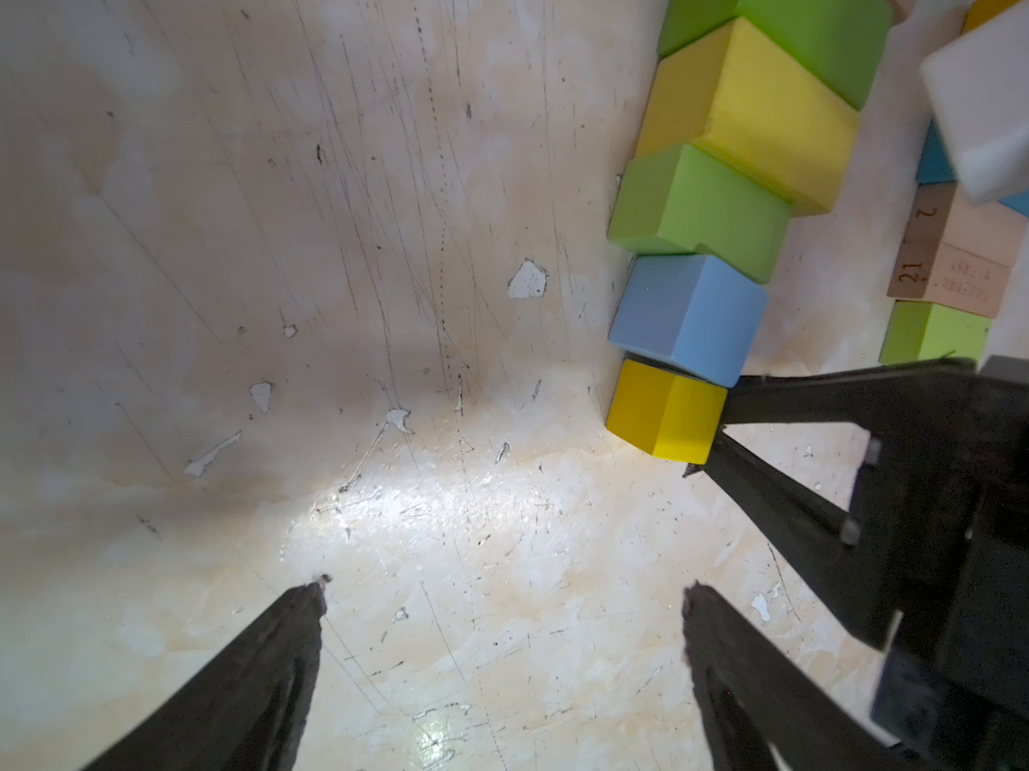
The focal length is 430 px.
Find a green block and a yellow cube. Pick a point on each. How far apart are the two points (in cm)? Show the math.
Green block: at (689, 207), depth ≈ 12.0 cm
Yellow cube: at (667, 408), depth ≈ 13.4 cm
Gap in the image plane ≈ 5.4 cm
Depth gap = 13.4 - 12.0 = 1.4 cm
Straight-line distance = √(gap in the image plane² + depth gap²) = √(5.4² + 1.4²) = 5.6 cm
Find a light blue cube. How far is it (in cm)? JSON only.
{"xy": [689, 317], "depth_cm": 12.2}
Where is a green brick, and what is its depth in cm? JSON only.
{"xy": [933, 330], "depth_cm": 20.2}
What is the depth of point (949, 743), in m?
0.081
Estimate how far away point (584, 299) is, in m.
0.141
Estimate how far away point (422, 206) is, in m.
0.115
